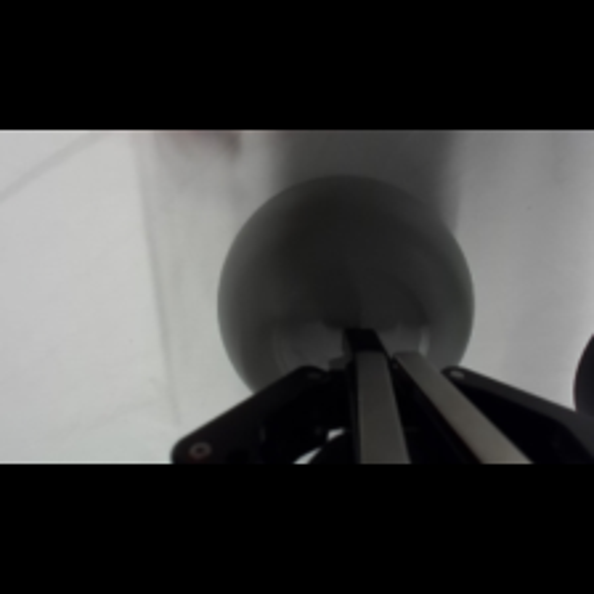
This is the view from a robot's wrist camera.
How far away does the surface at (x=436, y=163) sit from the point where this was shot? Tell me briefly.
The z-distance from the camera to the surface at (x=436, y=163) is 0.210 m.
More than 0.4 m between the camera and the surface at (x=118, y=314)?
No.
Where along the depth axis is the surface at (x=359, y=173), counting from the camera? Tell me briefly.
Looking through the camera, the surface at (x=359, y=173) is about 0.211 m away.
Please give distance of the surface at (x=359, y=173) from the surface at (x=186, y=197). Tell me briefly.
Measured point to point, the surface at (x=359, y=173) and the surface at (x=186, y=197) are 0.116 m apart.
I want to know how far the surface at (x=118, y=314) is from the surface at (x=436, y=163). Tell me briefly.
Taking depth into account, the surface at (x=118, y=314) and the surface at (x=436, y=163) are 0.248 m apart.
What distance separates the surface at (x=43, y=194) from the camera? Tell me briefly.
The camera is separated from the surface at (x=43, y=194) by 0.217 m.
